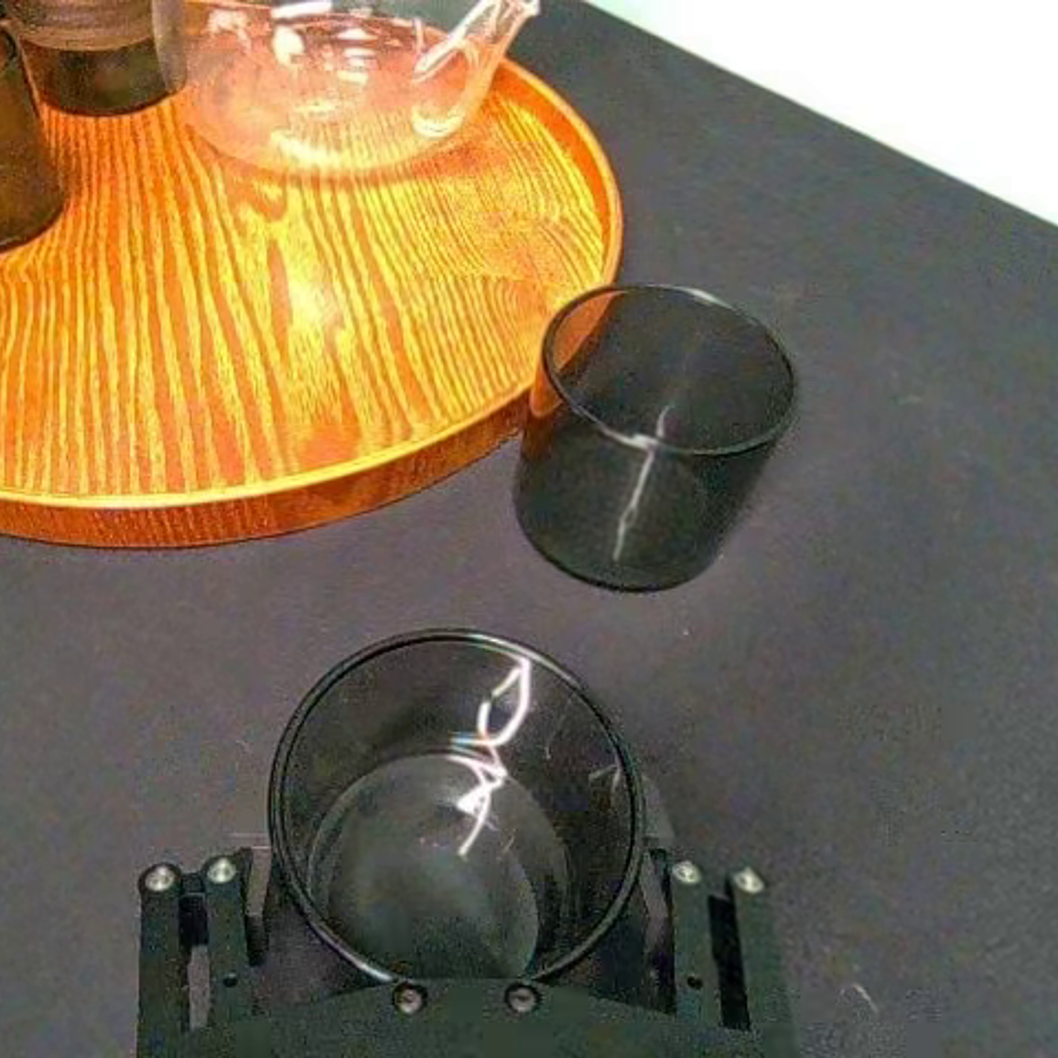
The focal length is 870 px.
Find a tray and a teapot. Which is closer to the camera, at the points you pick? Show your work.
Tray: at (232, 351), depth: about 29.7 cm
Teapot: at (296, 87), depth: about 32.7 cm
Depths: 29.7 < 32.7
Closer: tray
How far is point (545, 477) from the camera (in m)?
0.23
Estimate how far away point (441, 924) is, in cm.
18.1
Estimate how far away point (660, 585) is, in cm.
24.3
